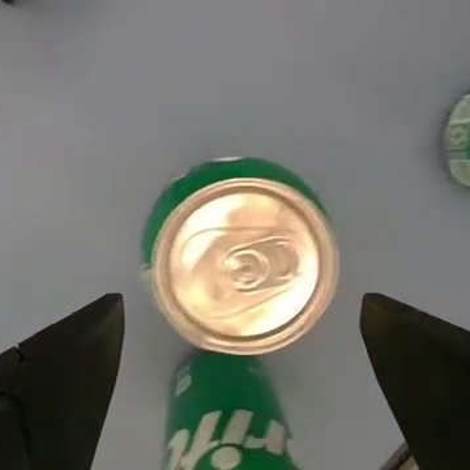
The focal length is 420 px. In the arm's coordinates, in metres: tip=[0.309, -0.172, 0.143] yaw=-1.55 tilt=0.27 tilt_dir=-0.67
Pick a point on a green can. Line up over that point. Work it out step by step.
Green can: at (239, 255)
Going straight down, the gripper lands at: (235, 304)
Error right in the image: about 0.001 m
Error up in the image: about 0.014 m
Image right, in the arm's axes = (cos(yaw), sin(yaw)) = (cos(-1.55), sin(-1.55)) = (0.021, -1.000)
Image up, in the arm's axes = (-sin(yaw), cos(yaw)) = (1.000, 0.021)
Move = error right * image right + error up * image up = 0.001 * (0.021, -1.000) + 0.014 * (1.000, 0.021) = (0.014, -0.001) m
New position = tip + move = (0.309, -0.172) + (0.014, -0.001) = (0.323, -0.173) m
Length of the move = sqrt(0.014^2 + (-0.001)^2) = 0.014 m
Already lined up (within 0.02 m)? 0.014 < 0.02, so yes
